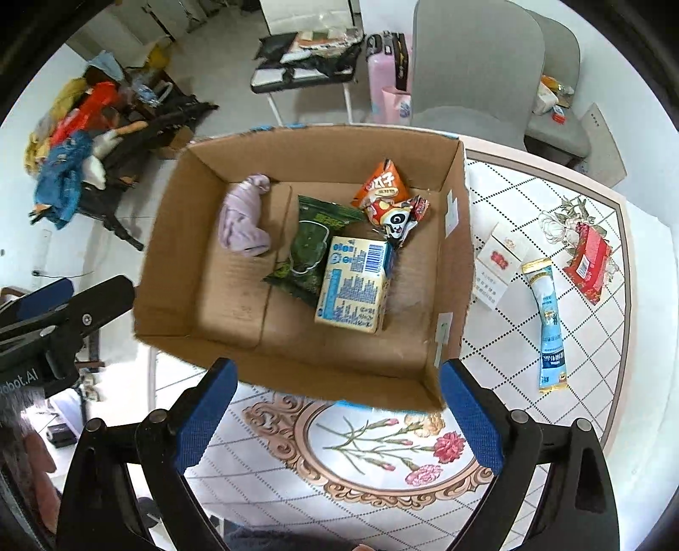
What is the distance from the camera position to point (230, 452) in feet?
1.012

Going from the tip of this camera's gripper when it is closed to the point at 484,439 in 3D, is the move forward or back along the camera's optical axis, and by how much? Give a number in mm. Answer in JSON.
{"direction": "back", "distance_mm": 63}

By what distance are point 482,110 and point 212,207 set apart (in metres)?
0.808

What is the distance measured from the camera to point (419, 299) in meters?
0.288

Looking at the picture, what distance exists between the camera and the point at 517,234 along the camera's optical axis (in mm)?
282

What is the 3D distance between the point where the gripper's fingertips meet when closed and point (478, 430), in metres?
0.076

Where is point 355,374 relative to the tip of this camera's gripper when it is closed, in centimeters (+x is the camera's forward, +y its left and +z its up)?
(14.5, -2.0, -5.9)

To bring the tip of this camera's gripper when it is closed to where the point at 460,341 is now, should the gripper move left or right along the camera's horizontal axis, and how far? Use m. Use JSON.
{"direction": "right", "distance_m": 0.093}

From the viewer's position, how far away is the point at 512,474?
4.5 cm

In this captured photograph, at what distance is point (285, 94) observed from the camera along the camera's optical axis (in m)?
1.257

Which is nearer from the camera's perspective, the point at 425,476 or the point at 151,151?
the point at 425,476

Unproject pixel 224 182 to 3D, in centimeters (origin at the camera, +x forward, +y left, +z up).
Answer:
(35.6, 17.3, 16.2)

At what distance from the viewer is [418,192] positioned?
0.305m

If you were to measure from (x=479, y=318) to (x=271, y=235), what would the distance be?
11.11 inches

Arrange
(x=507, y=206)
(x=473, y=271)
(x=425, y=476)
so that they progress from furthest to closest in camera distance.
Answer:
(x=507, y=206)
(x=425, y=476)
(x=473, y=271)

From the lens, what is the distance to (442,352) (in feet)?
0.711

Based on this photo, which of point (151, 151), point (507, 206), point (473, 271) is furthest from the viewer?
point (151, 151)

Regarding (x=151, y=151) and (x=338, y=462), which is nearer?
(x=338, y=462)

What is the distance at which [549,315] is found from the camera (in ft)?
0.790

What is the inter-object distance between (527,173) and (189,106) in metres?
1.780

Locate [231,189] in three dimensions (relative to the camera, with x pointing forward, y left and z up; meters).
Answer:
(0.355, 0.159, 0.148)

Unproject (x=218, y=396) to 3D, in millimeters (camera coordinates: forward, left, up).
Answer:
(90, 47, -43)

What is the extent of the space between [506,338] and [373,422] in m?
0.194

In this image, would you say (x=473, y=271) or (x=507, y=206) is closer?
(x=473, y=271)

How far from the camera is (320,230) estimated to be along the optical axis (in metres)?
0.273

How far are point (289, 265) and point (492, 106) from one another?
78.9 cm

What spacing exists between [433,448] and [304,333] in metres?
0.219
